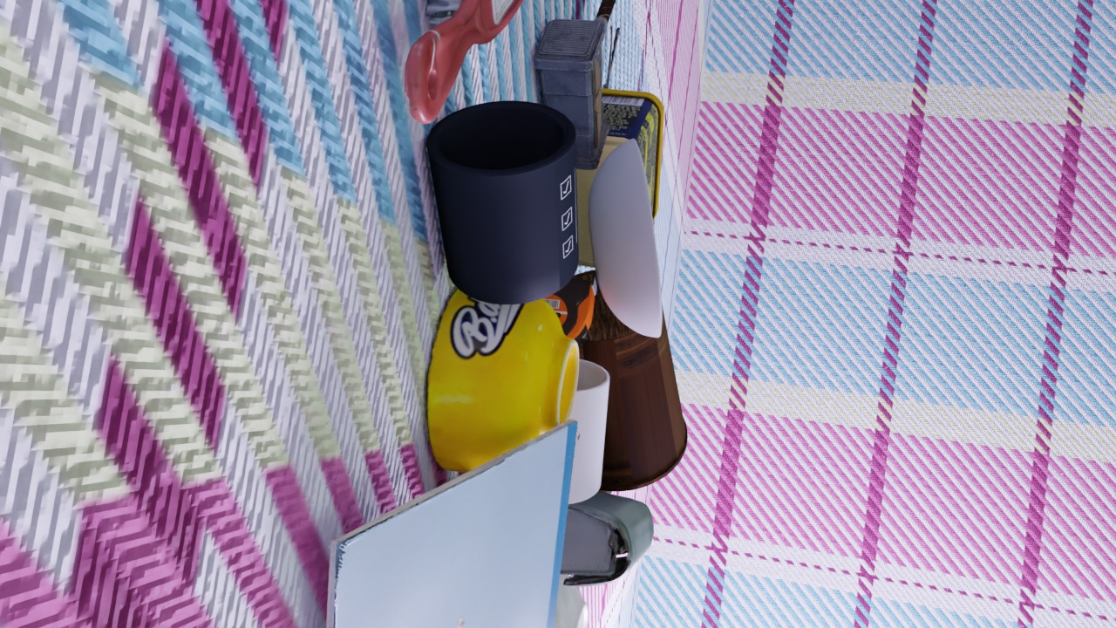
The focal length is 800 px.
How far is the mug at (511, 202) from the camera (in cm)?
41.9
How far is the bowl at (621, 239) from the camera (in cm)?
60.4
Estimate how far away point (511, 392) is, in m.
0.44
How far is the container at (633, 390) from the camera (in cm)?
72.7
